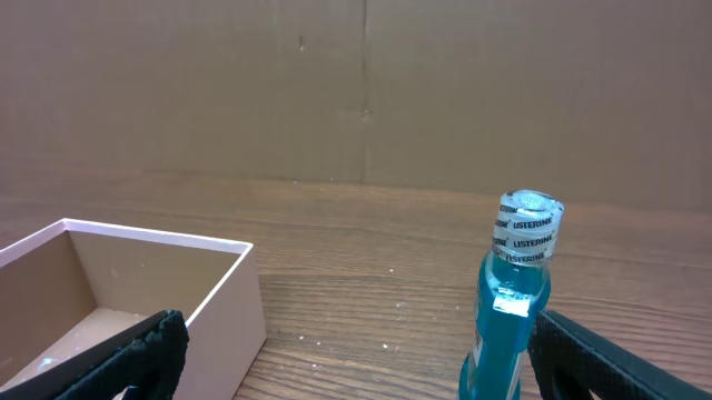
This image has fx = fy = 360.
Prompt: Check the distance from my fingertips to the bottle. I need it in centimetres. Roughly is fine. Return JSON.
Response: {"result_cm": 13}

